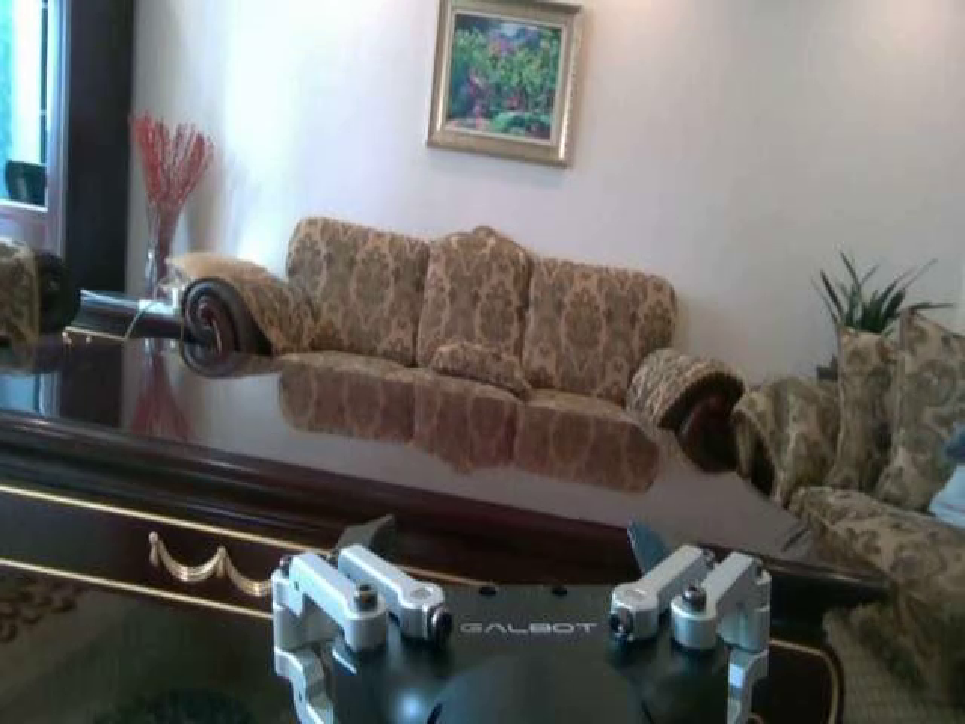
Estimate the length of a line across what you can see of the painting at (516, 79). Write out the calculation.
Real span ≈ 79.1 cm
Opposite edges: (436, 72), (575, 85)
Apparent span = √((575 − 436)² + (85 − 72)²) = 140 px
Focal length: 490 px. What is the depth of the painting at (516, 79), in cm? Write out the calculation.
Distance = focal length × real span ÷ apparent span = 490 × 79.1 ÷ 140 = 276.9 cm
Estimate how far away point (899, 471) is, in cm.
134.5
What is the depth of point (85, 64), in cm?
260.4
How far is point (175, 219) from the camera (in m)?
2.81
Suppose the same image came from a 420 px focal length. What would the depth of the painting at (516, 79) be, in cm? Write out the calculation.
Distance = focal length × real span ÷ apparent span = 420 × 79.1 ÷ 140 = 237.3 cm
